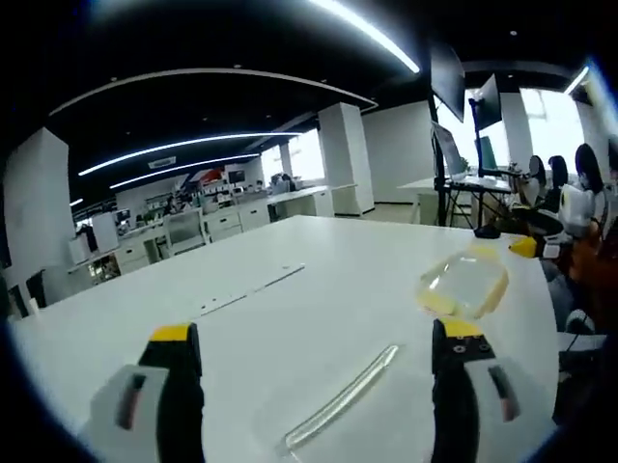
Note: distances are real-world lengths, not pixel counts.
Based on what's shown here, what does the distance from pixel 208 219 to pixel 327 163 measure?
329.8 centimetres

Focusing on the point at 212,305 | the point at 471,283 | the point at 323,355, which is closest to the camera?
the point at 323,355

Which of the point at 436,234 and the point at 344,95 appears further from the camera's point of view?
the point at 344,95

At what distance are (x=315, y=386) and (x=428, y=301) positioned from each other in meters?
0.23

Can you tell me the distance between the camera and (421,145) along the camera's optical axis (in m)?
3.96

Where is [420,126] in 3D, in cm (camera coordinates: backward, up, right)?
(-383.5, 243.8, 252.6)

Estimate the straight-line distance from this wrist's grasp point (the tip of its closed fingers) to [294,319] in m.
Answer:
0.22

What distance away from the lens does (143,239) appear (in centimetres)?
170.3

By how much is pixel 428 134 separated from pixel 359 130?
5.414 ft

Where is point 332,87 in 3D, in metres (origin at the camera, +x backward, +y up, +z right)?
(-3.084, 2.663, 0.367)

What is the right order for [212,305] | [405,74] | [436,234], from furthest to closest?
[405,74] → [436,234] → [212,305]

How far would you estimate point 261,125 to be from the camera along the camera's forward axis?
4506 mm

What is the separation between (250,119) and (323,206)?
9.083 ft

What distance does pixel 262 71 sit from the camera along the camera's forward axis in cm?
218.7

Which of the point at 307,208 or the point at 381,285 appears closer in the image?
the point at 381,285

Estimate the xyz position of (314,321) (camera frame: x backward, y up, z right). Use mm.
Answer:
(-308, -148, 2)

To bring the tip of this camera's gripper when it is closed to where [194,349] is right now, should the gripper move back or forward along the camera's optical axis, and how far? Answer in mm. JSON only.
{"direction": "back", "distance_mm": 46}

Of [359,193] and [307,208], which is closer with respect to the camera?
[307,208]

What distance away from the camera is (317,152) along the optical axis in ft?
17.33

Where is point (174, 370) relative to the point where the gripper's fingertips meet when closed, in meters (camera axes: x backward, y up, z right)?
(0.070, -0.008, -0.055)

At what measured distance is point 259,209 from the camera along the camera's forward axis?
2.53m

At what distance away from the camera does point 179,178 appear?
17.870 ft

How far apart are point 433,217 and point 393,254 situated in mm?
2352

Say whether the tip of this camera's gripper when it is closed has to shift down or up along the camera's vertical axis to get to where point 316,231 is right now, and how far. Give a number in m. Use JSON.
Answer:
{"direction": "up", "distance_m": 0.049}

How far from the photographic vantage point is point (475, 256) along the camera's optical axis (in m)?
0.38

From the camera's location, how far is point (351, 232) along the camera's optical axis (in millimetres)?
749

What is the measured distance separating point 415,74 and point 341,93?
163.5cm
